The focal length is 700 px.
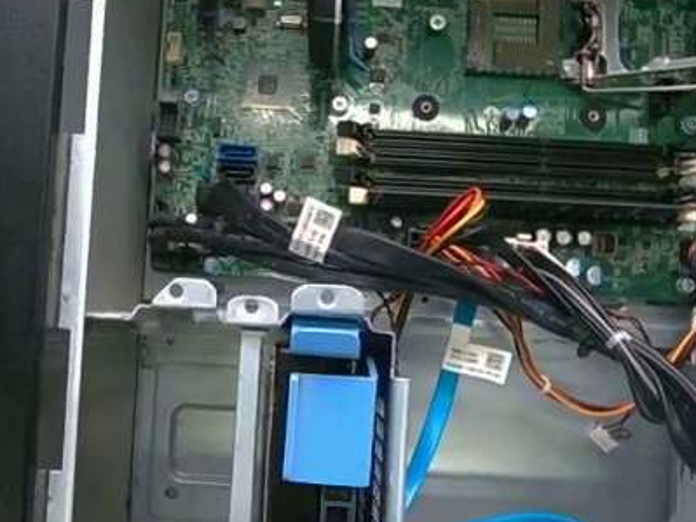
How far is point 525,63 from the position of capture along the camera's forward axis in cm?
32.0

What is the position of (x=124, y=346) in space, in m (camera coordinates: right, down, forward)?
(-0.094, 0.036, 0.283)

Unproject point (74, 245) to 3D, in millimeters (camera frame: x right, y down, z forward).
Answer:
(-62, -4, 154)

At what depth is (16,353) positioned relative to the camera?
144 millimetres

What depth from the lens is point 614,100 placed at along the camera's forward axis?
1.059 feet

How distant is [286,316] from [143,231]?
158 millimetres

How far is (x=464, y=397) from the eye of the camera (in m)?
0.323

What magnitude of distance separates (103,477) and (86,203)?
0.459 feet

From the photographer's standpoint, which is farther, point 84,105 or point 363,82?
point 363,82

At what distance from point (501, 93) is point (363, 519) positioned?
0.706ft

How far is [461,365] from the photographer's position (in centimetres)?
26.8

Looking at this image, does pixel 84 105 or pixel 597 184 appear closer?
pixel 84 105

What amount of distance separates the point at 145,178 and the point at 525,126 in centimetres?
17.0

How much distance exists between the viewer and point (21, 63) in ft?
0.491

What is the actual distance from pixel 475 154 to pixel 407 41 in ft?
0.200

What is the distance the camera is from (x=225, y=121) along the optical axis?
311mm

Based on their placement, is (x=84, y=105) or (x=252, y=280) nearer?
(x=84, y=105)

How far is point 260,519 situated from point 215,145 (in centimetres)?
18.7

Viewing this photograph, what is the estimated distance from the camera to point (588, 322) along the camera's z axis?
0.823 feet

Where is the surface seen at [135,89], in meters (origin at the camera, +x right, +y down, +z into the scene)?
(-0.083, -0.067, 0.268)

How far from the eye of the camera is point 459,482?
0.319 metres
